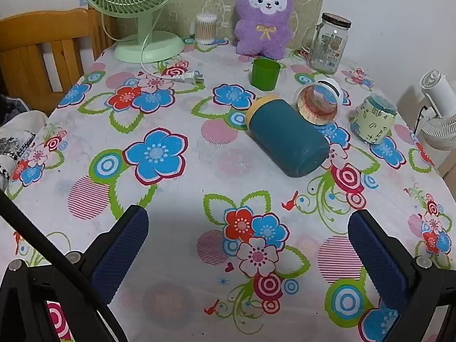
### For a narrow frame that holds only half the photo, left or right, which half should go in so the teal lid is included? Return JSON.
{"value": "right"}

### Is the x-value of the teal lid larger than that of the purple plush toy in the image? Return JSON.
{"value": "yes"}

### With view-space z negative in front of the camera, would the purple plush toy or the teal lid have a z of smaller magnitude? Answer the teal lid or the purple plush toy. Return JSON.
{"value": "the teal lid"}

